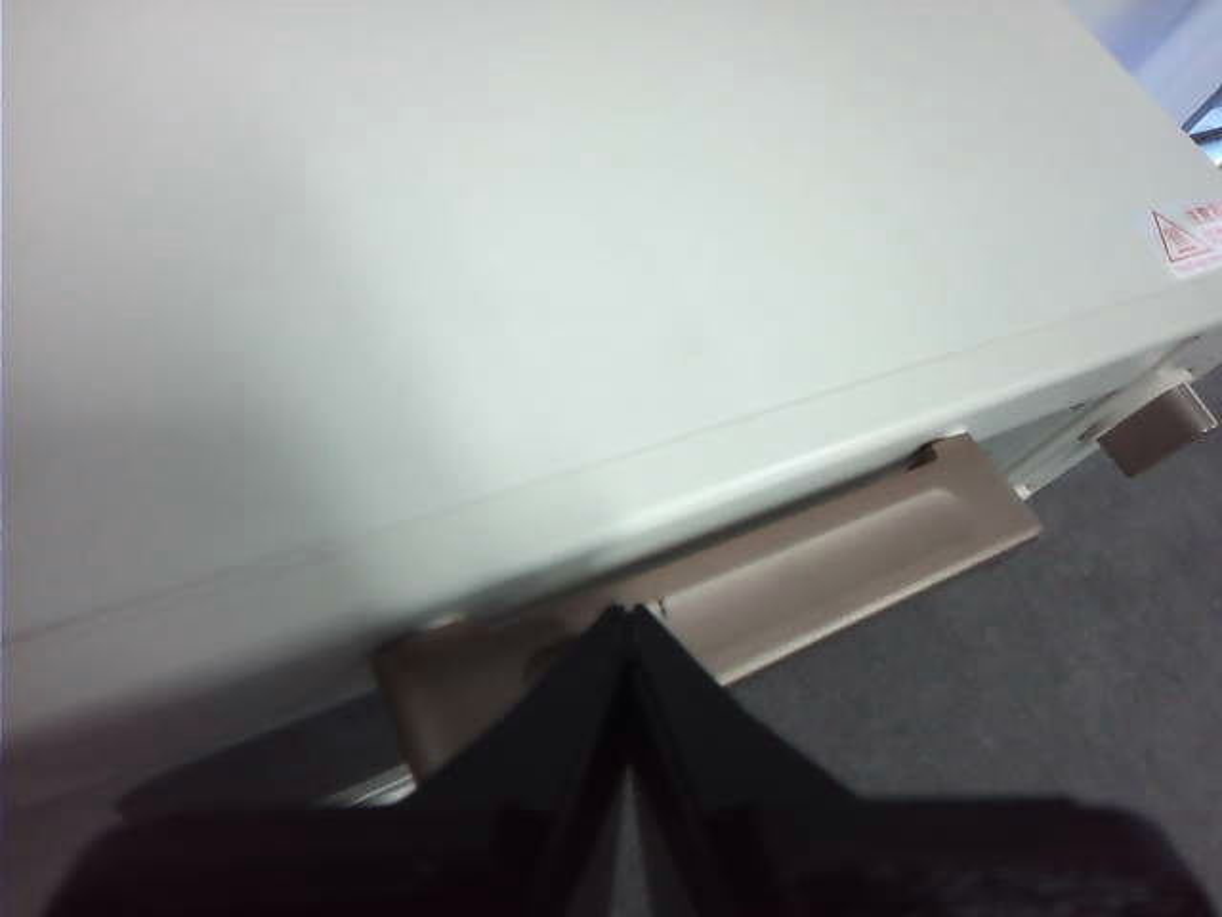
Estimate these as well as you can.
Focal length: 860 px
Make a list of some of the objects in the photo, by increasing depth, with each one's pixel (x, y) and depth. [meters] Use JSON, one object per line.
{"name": "brown metal tray", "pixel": [743, 598], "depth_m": 0.153}
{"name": "brown metal block", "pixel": [1179, 417], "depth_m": 0.260}

